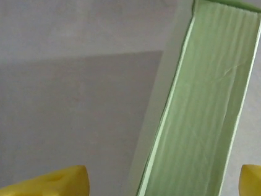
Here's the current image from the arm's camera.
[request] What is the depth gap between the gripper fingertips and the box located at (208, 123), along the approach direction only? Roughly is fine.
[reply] 2 centimeters.
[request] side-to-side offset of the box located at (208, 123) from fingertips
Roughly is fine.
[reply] 2 centimeters right.
